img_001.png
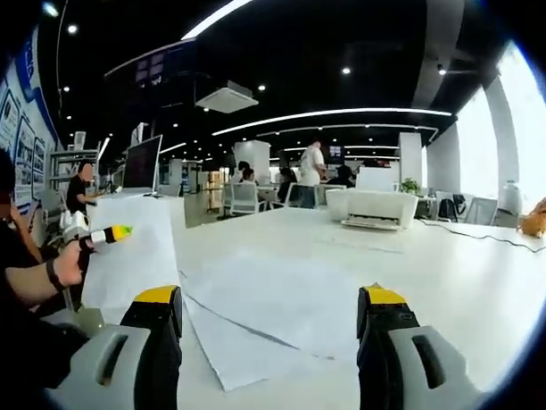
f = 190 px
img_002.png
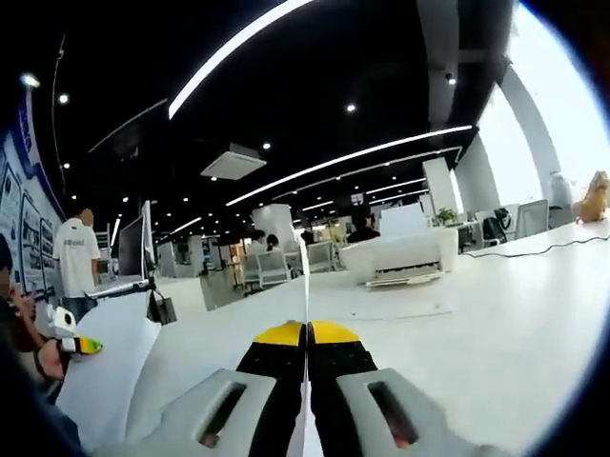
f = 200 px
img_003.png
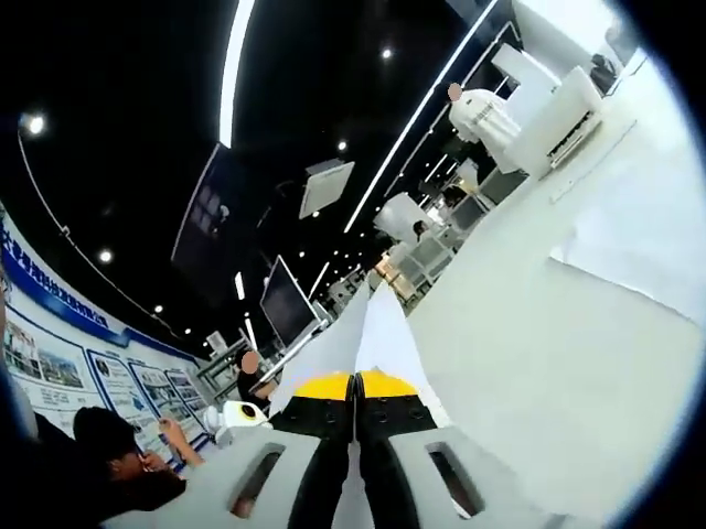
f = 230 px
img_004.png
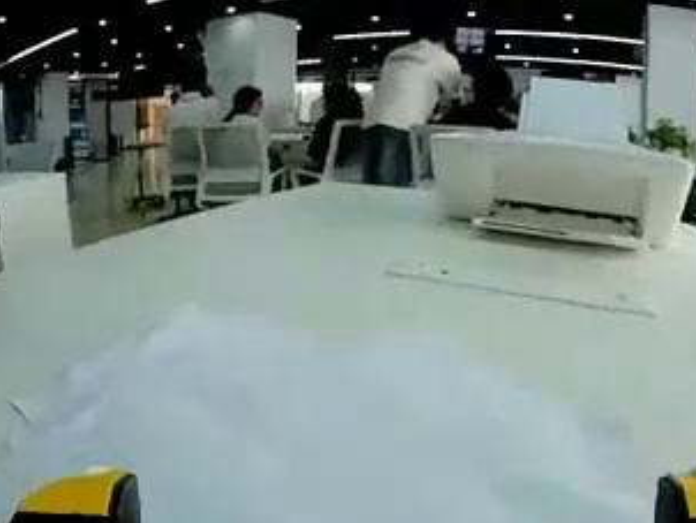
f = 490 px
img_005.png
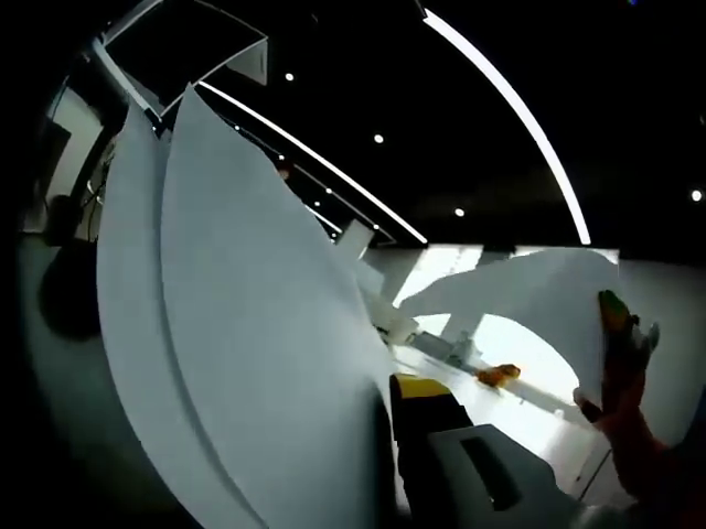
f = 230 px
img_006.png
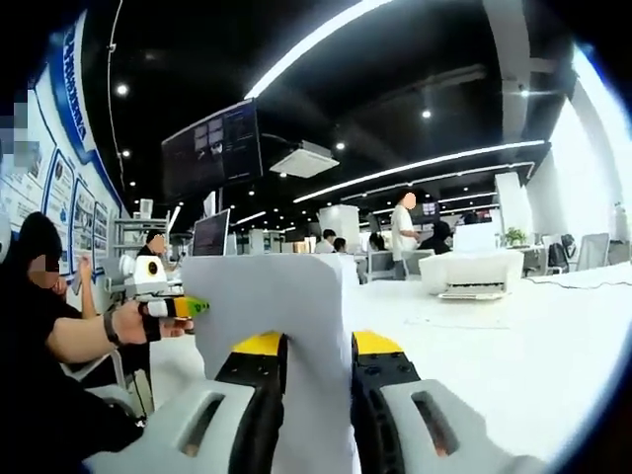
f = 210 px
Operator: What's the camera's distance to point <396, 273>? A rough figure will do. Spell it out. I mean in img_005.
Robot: Two hundred twenty-one inches.
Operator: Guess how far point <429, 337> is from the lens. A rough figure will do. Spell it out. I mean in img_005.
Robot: Eighty inches.
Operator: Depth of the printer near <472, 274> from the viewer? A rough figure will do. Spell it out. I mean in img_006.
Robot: Twenty-three inches.
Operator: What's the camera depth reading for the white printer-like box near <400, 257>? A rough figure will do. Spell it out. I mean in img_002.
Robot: Twenty-six inches.
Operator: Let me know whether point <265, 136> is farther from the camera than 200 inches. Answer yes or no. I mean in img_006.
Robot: No.
